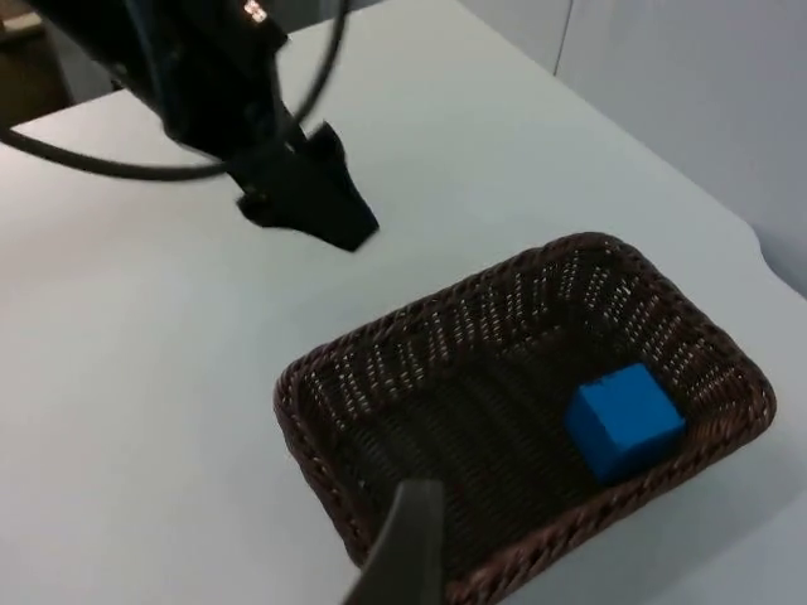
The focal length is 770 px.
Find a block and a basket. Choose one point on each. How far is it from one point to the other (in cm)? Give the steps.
Block: pixel (624, 422), depth ≈ 48.9 cm
Basket: pixel (296, 403), depth ≈ 48.5 cm
Difference in the image plane ≈ 20.8 cm
Depth difference = 48.9 - 48.5 = 0.4 cm
Distance = √(difference in the image plane² + depth difference²) = √(20.8² + 0.4²) = 20.8 cm
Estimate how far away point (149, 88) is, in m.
0.33
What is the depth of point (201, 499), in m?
0.52
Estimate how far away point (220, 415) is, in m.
0.56
